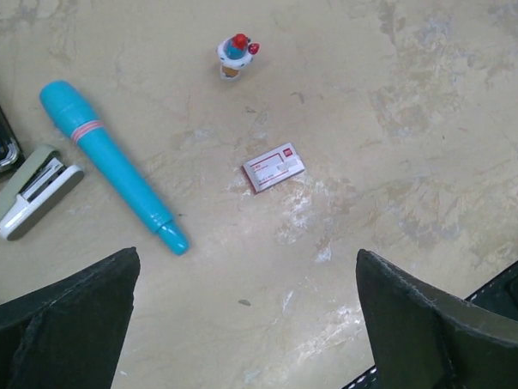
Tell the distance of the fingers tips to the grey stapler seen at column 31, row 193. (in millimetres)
344 millimetres.
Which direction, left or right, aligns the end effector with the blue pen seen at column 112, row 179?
Left.
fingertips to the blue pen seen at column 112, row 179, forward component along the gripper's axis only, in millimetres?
199 millimetres.
